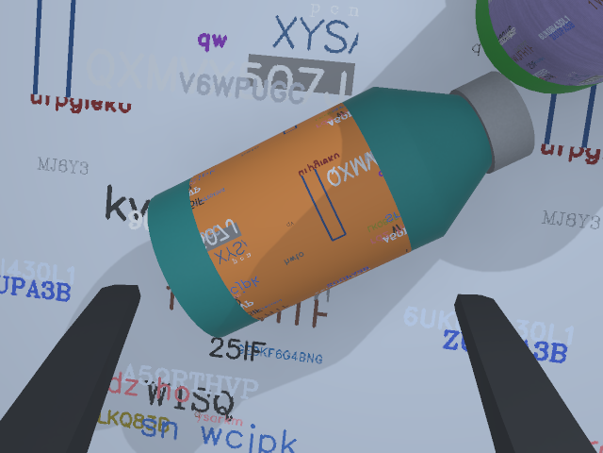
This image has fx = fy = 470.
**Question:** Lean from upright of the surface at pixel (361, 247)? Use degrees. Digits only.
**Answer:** 53

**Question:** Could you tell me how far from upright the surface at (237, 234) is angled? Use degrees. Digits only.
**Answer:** 84

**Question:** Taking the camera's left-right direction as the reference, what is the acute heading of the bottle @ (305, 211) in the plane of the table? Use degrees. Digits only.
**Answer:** 26

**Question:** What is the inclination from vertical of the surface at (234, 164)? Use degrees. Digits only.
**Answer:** 30

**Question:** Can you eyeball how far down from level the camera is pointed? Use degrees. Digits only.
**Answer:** 84

